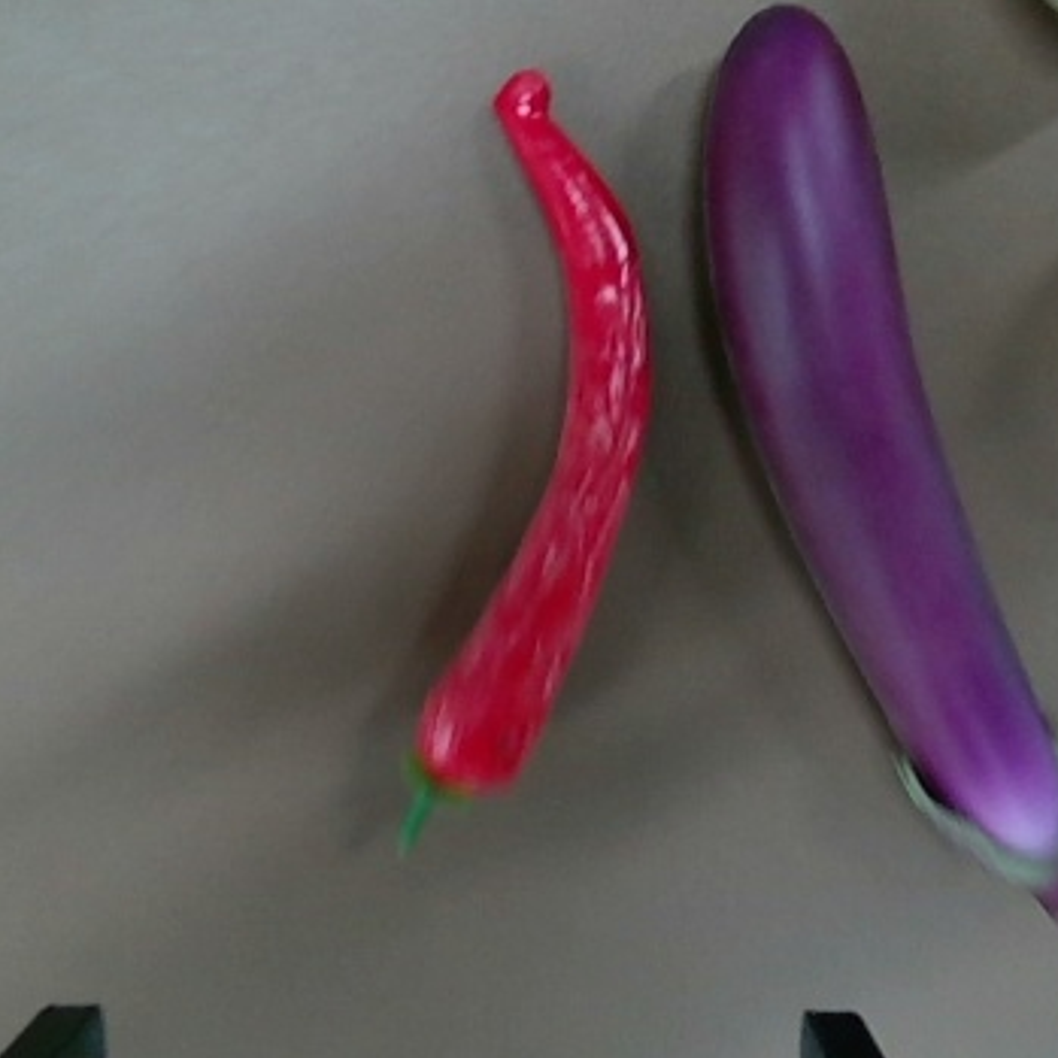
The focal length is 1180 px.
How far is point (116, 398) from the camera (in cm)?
25.9
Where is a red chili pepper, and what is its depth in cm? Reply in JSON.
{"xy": [483, 713], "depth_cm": 27.3}
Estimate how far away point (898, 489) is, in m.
0.26
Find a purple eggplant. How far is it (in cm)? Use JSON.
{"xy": [807, 292], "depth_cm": 23.9}
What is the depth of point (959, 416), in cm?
29.4
